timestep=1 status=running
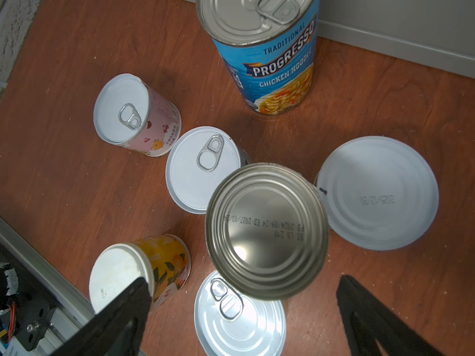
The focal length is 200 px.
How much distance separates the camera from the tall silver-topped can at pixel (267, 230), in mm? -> 114 mm.
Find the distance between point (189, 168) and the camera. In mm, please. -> 188 mm.
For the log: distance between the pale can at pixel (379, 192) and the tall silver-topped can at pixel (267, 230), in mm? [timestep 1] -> 90 mm.
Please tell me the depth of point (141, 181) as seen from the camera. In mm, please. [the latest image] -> 278 mm.
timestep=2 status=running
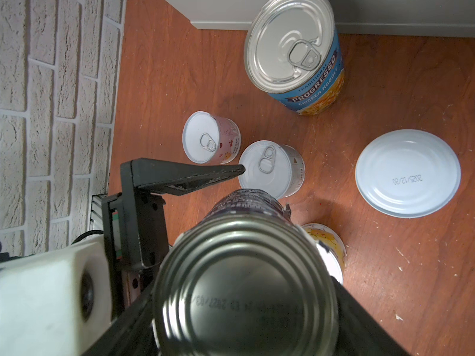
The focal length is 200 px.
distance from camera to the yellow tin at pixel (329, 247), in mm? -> 223 mm.
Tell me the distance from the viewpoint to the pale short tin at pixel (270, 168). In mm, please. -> 249 mm.
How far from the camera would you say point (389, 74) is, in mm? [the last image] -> 225 mm.
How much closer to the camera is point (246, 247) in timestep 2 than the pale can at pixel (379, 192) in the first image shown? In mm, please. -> 63 mm.
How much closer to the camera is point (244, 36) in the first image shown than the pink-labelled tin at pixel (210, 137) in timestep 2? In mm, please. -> 168 mm.
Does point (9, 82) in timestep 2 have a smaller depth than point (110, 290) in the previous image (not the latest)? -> No.
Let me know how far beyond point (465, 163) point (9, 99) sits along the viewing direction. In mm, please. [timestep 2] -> 247 mm.
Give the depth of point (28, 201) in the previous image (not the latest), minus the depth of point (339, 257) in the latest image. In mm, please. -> 115 mm.
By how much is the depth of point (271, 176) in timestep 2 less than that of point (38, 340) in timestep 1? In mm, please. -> 42 mm.
